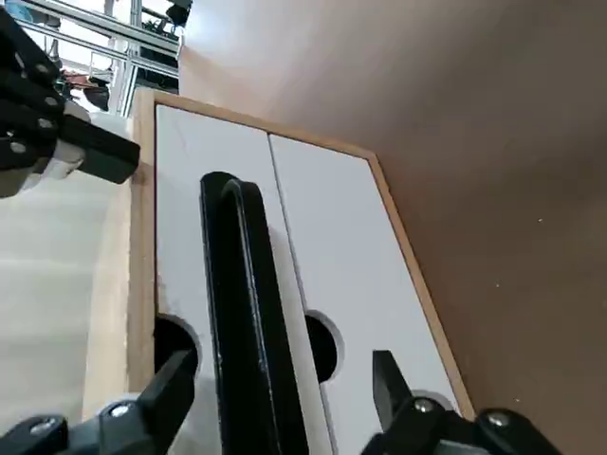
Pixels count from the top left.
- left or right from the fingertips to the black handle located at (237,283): left
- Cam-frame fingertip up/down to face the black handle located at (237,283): up
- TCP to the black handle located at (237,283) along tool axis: 3.2 centimetres
